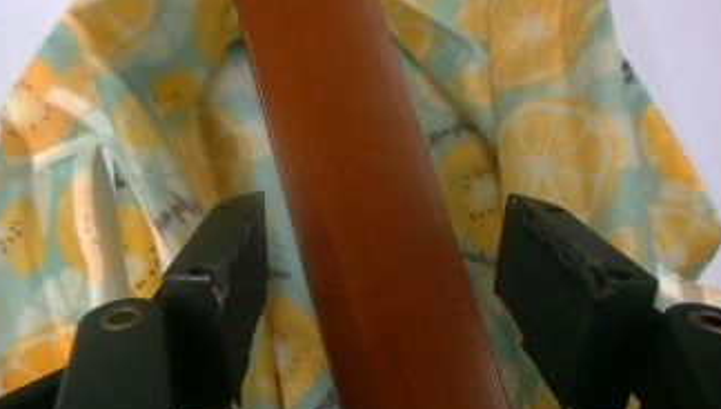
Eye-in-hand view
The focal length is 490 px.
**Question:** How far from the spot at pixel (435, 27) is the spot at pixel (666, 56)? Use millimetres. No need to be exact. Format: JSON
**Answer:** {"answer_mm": 147}

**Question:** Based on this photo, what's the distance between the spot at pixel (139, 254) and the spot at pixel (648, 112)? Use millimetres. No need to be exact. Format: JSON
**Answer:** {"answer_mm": 217}

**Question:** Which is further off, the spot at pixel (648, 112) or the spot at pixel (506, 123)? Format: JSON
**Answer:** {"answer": "spot at pixel (648, 112)"}

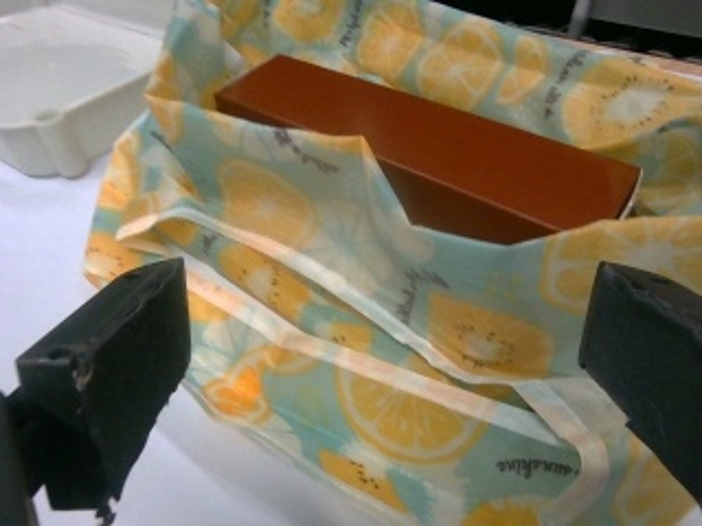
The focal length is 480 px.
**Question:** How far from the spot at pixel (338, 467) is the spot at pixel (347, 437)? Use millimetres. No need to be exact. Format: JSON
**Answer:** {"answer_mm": 14}

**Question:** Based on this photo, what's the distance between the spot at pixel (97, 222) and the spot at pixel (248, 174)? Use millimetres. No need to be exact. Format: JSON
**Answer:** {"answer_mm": 95}

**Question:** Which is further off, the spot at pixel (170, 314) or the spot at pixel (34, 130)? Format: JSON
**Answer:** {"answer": "spot at pixel (34, 130)"}

